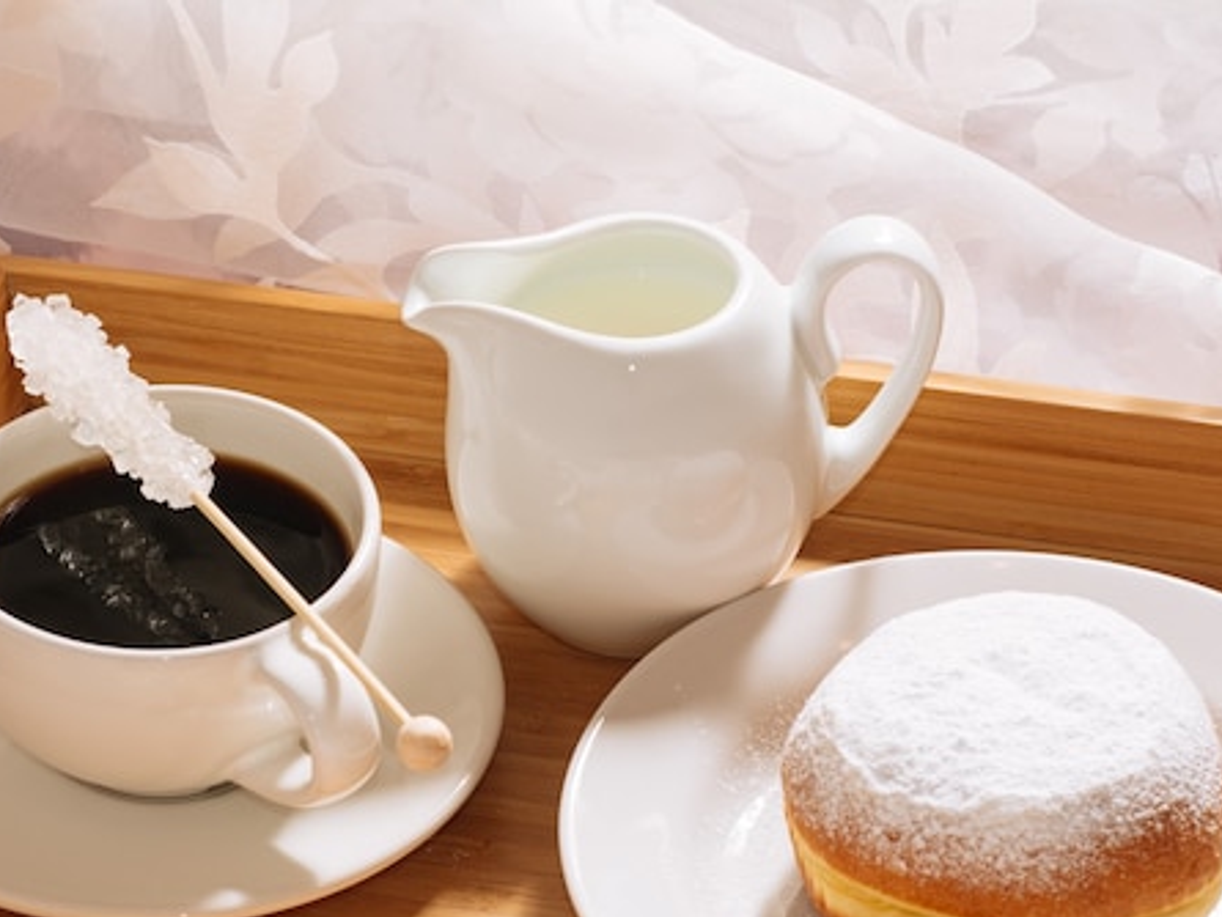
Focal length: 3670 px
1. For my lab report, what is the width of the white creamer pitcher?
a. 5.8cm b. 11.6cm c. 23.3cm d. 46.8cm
b
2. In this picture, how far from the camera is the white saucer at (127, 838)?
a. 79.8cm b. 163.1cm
a
